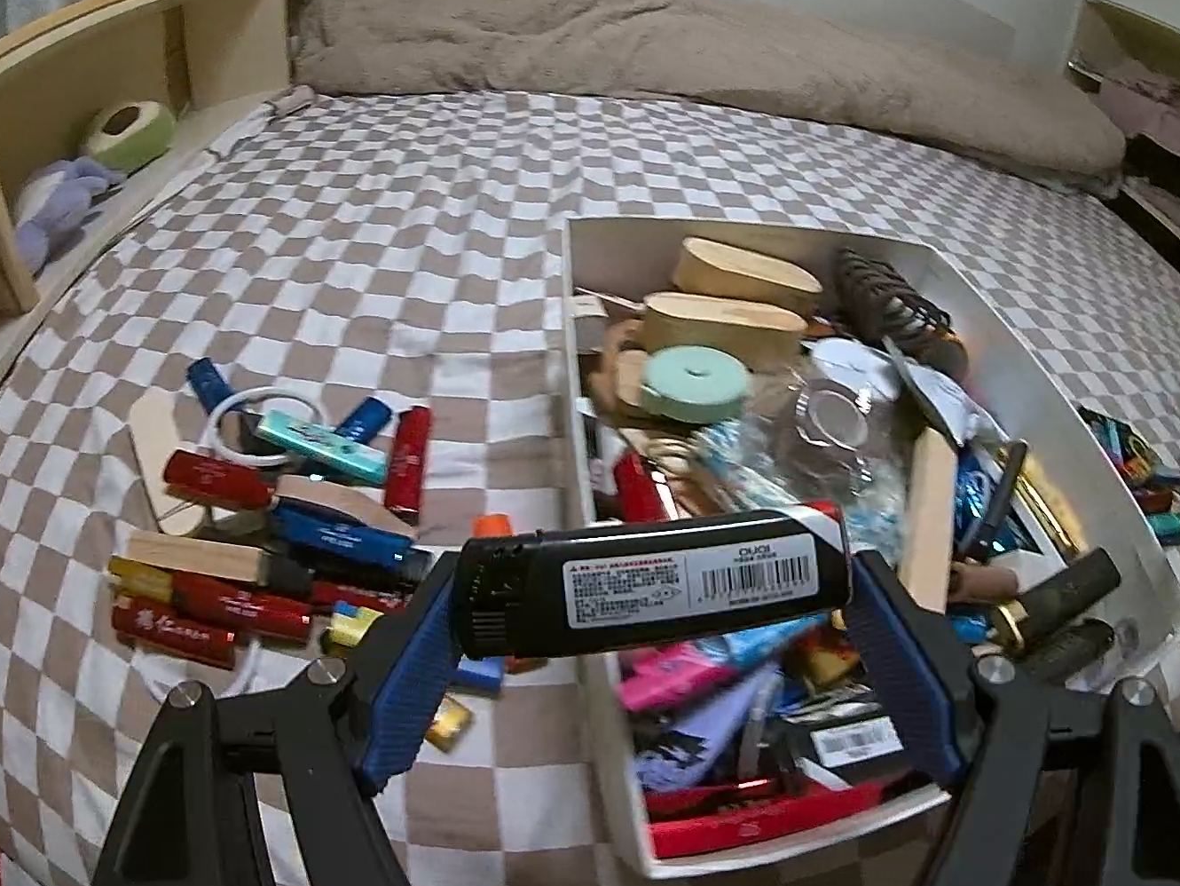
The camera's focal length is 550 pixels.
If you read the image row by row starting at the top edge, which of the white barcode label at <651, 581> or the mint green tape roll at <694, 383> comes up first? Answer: The mint green tape roll
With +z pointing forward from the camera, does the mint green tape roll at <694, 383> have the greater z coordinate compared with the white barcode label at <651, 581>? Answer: Yes
